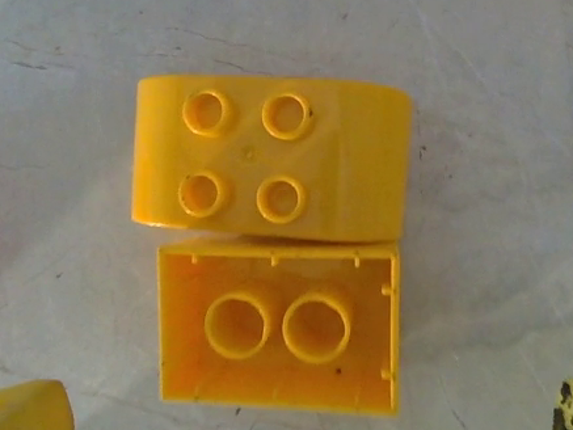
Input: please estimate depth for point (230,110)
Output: 0.101 m from the camera.
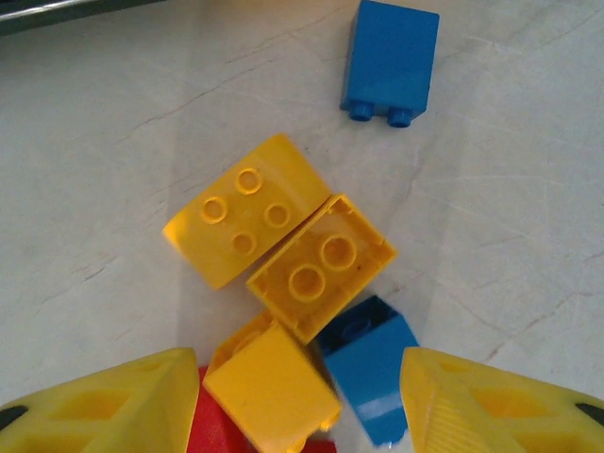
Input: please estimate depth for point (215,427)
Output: 0.126 m from the camera.
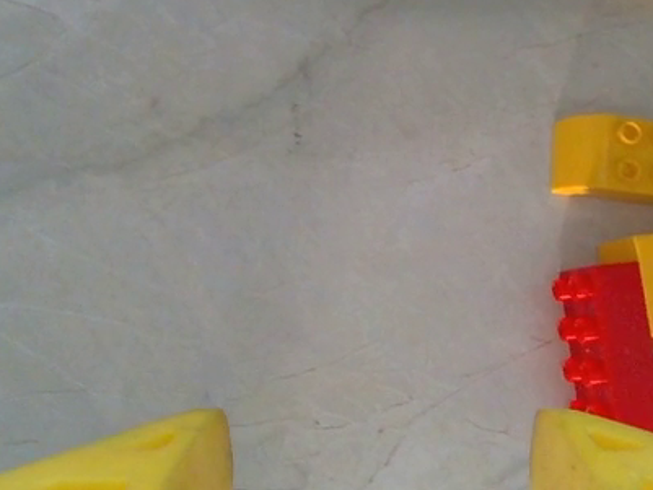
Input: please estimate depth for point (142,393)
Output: 0.248 m from the camera.
